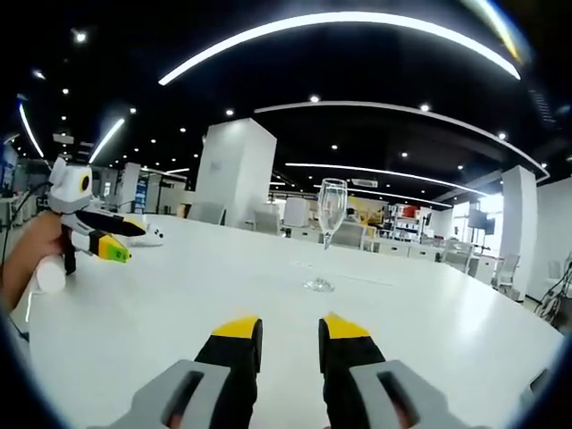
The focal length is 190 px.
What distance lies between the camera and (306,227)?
2680 millimetres

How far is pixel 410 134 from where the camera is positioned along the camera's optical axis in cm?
277.6

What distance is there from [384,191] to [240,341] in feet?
19.915

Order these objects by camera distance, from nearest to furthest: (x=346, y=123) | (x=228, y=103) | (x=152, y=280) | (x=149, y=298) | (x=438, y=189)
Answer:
(x=149, y=298) < (x=152, y=280) < (x=228, y=103) < (x=346, y=123) < (x=438, y=189)

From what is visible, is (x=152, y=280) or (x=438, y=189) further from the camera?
(x=438, y=189)

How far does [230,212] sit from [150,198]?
4.981 meters

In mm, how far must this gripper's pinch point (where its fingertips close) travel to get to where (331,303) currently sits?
216

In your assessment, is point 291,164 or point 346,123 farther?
point 291,164

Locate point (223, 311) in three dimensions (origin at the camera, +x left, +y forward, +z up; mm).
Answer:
(93, 243, -124)

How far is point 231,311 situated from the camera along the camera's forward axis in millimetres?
247

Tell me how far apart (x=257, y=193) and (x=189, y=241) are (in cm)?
271.0

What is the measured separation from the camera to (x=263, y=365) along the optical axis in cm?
14.8

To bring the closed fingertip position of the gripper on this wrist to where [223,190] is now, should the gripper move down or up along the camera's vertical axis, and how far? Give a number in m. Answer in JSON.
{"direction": "up", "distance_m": 0.611}

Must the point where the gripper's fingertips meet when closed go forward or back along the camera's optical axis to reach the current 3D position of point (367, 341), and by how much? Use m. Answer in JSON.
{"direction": "back", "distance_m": 0.053}

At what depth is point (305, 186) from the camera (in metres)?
5.282

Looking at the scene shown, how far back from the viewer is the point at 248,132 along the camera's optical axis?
2.693 meters

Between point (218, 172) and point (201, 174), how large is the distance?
1.250 ft

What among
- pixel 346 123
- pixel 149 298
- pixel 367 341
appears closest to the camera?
pixel 367 341

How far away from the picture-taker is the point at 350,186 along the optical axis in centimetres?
545.1

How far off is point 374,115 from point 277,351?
3.568 m

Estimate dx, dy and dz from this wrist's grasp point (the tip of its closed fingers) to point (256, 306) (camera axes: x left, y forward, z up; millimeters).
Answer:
(60, 150, -71)

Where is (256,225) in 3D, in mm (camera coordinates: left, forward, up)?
(478, 2807, 5)

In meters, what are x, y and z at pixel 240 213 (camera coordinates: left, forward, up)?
(0.762, 2.988, 0.208)

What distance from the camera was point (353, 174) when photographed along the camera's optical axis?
5116mm

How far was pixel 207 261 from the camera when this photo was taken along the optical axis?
18.72 inches

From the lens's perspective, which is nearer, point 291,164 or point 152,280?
point 152,280

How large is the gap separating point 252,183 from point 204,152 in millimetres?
1075
